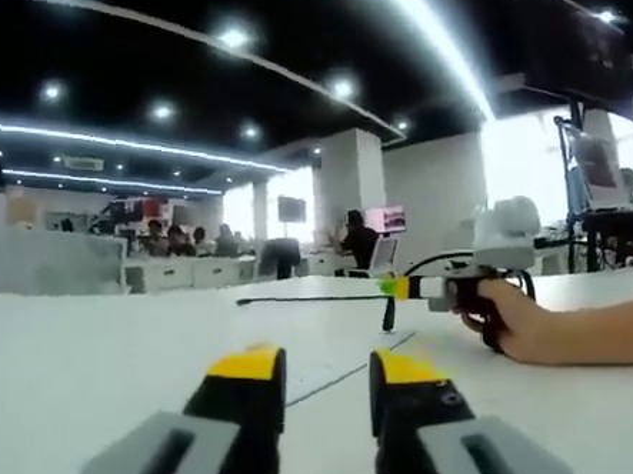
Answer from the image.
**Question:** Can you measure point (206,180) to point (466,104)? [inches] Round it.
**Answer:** 206 in

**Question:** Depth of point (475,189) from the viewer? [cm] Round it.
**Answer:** 459 cm

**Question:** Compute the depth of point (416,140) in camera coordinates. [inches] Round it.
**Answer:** 210 in

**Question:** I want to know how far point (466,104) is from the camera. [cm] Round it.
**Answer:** 402 cm

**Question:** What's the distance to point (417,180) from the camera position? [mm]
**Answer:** 5355 mm

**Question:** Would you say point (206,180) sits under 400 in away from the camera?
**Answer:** Yes

